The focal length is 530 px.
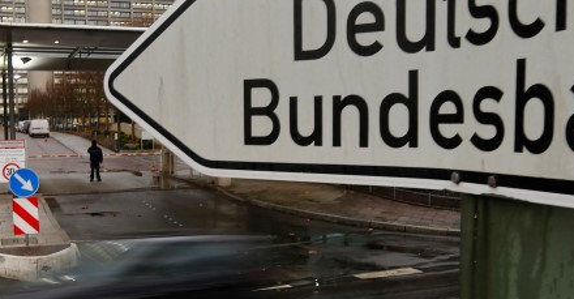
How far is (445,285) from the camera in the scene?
9.66 m

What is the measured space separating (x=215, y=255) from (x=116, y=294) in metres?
2.96

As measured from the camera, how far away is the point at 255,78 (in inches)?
57.9

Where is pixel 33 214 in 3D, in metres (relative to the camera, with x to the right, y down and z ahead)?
(-5.33, 1.36, 11.14)

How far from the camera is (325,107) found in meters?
1.37

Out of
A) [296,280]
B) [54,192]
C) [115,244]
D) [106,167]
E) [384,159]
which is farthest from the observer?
[106,167]

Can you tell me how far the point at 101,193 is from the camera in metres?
20.4

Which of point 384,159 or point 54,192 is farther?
point 54,192

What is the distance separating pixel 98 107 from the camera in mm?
52842

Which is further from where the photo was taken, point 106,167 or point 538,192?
point 106,167

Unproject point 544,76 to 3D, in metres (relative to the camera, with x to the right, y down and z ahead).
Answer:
(0.48, -0.14, 1.02)

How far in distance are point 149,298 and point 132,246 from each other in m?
3.82

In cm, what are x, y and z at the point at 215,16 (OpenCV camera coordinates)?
(-21, -38, 151)

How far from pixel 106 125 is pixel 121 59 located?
6044 centimetres

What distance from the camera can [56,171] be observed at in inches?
1065

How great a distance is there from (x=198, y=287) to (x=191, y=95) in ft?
27.7

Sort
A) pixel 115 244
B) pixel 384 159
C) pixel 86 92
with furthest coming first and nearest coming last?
pixel 86 92, pixel 115 244, pixel 384 159

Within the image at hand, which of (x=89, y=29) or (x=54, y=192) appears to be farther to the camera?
(x=54, y=192)

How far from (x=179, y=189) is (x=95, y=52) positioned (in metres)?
6.23

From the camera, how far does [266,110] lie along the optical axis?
146cm

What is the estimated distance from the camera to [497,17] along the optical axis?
1.07 m

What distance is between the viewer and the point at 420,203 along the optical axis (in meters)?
17.3

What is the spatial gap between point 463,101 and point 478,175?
0.52ft
